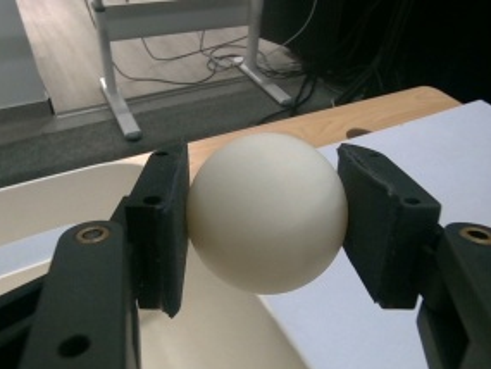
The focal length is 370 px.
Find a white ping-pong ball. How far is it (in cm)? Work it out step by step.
Location: (266, 206)
Edge pixels: (195, 249), (339, 177)
Size in pixels = √((339 − 195)² + (249 − 177)²) = 161 px
Real size ≈ 4.5 cm
Distance from the camera = focal length × real size / size in pixels = 370 × 4.5 / 161 = 10.3 cm
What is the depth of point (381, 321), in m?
0.32
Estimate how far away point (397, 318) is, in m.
0.32
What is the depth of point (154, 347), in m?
0.28
